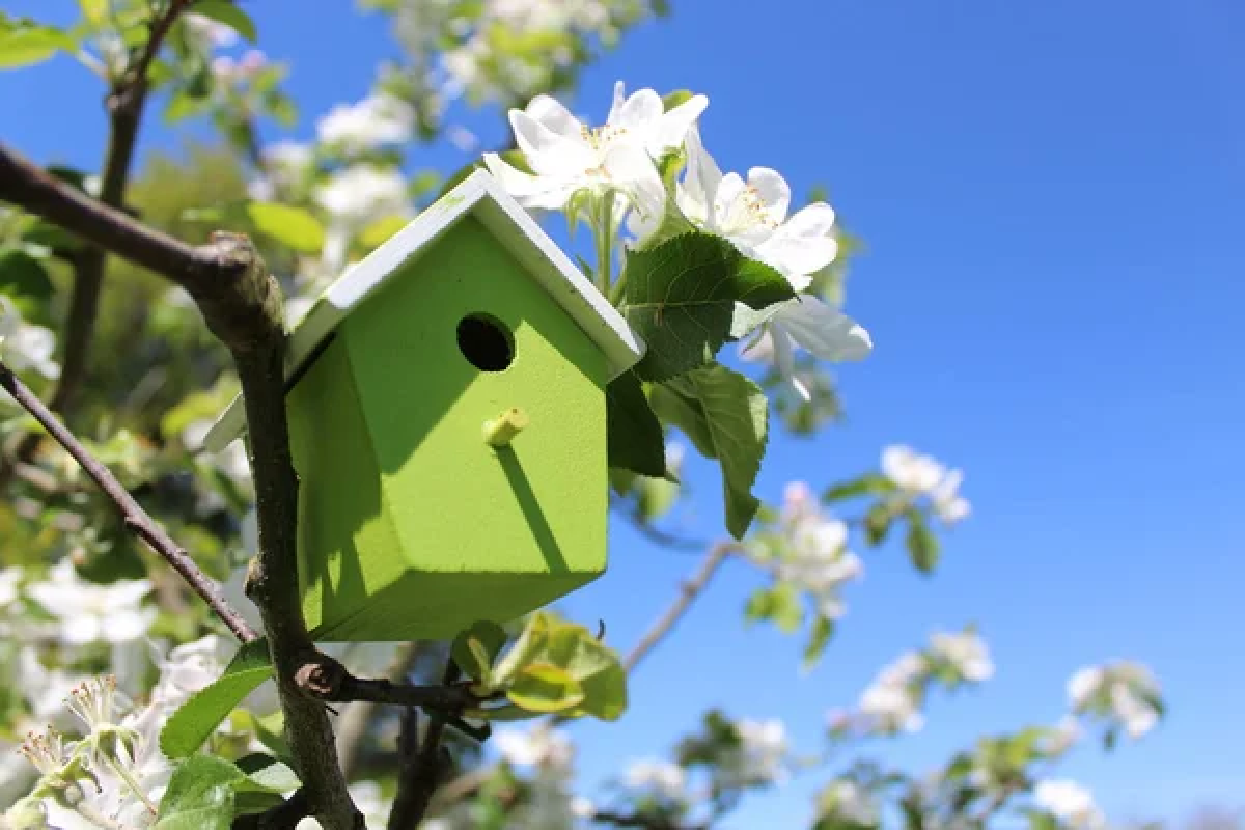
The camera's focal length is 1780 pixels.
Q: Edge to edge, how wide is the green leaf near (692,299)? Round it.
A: 3 centimeters.
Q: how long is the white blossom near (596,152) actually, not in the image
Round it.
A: 5 centimeters.
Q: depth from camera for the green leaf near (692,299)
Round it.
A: 36 centimeters.
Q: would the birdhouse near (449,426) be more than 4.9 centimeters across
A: Yes.
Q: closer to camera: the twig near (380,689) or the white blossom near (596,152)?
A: The twig.
